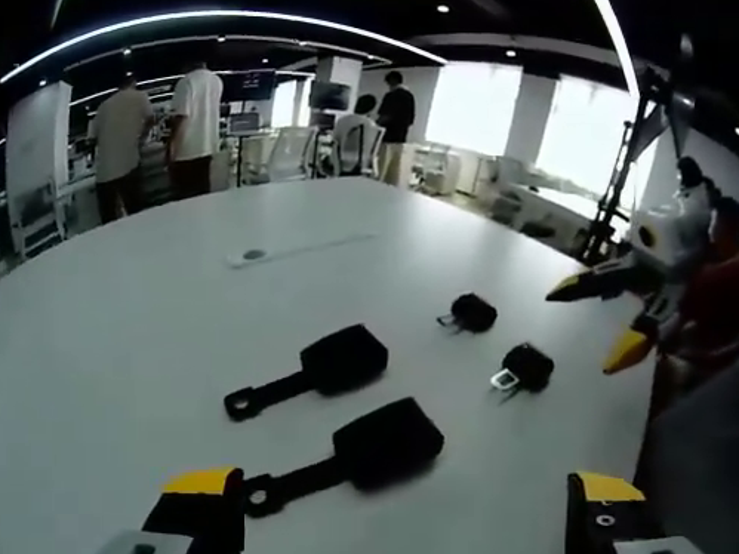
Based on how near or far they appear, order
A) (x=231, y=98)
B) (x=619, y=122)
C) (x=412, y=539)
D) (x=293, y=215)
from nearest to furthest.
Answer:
(x=412, y=539) < (x=293, y=215) < (x=231, y=98) < (x=619, y=122)

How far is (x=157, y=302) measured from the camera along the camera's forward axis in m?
0.358

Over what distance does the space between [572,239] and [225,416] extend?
2.463 metres

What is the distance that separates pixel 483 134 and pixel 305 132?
10.481ft

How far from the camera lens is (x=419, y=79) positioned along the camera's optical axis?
196.28 inches

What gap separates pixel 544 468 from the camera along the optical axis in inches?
7.77

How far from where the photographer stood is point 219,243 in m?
0.534

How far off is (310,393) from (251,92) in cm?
316.0

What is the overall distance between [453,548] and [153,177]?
111.34 inches

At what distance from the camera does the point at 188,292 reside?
0.386 metres

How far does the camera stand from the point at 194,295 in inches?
14.98

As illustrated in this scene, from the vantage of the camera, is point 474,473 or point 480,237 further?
point 480,237

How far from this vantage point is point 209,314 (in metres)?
0.348

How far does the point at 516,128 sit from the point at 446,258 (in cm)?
468.4

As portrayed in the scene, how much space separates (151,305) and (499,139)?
16.622 feet

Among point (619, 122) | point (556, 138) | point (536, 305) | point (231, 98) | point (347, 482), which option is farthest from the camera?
point (556, 138)

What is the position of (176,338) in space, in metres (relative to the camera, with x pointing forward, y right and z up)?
(0.303, -0.220, -0.060)

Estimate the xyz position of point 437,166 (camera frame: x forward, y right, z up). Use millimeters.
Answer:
(4249, 935, 1609)

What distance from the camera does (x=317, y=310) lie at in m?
0.374

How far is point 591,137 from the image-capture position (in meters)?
3.299

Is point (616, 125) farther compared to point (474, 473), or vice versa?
point (616, 125)

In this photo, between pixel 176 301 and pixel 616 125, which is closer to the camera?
pixel 176 301

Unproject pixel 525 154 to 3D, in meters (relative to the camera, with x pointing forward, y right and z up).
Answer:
(4.067, 2.254, 1.929)
